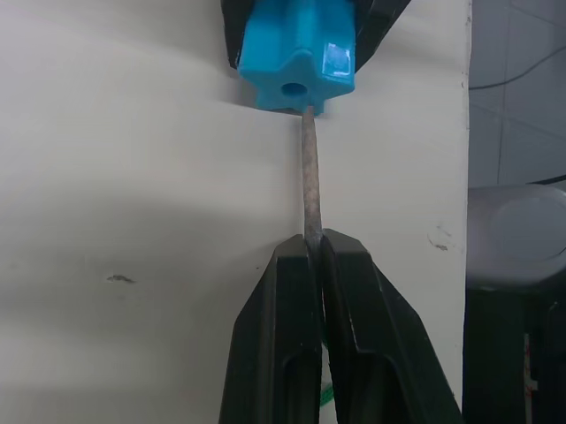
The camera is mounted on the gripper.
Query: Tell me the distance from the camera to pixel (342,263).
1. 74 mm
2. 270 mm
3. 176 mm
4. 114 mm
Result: 1.
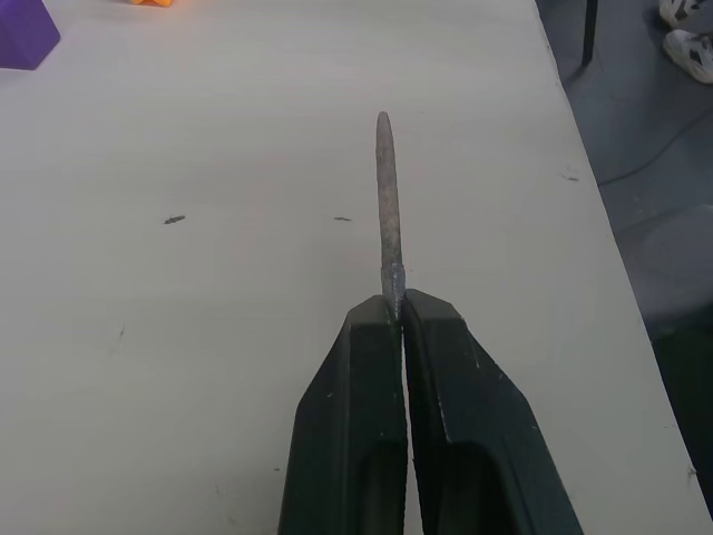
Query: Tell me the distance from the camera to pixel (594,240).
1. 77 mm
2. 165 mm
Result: 2.
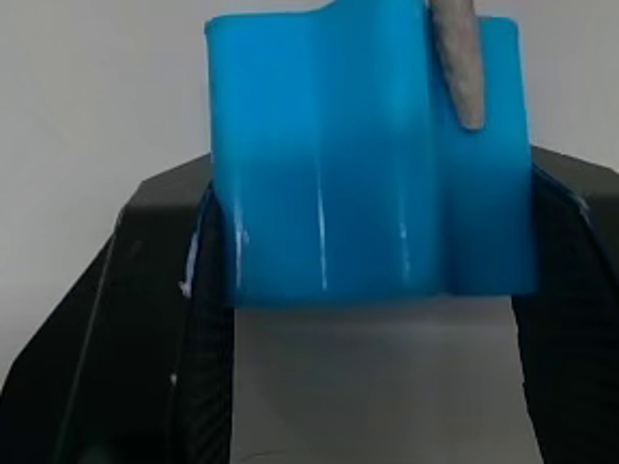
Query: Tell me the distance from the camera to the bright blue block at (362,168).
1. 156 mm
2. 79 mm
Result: 2.
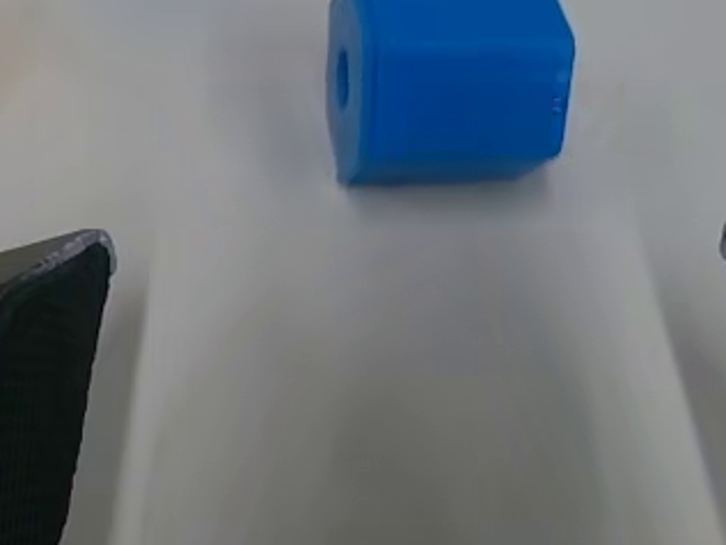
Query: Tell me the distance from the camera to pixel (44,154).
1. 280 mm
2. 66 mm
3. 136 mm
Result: 3.
